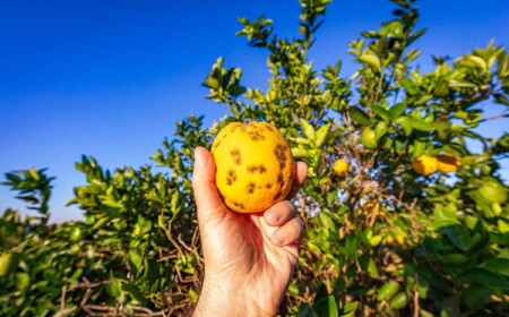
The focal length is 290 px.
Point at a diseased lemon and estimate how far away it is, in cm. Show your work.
Pixel: (252, 166)
Opposite edges: (244, 123), (260, 211)
Size in pixels = √((260 − 244)² + (211 − 123)²) = 89 px
Actual size ≈ 7.5 cm
Depth = focal length × actual size ÷ size in pixels = 290 × 7.5 ÷ 89 = 24.4 cm
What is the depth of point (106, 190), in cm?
34.3
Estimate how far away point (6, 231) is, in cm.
33.5
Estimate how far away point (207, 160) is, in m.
0.256
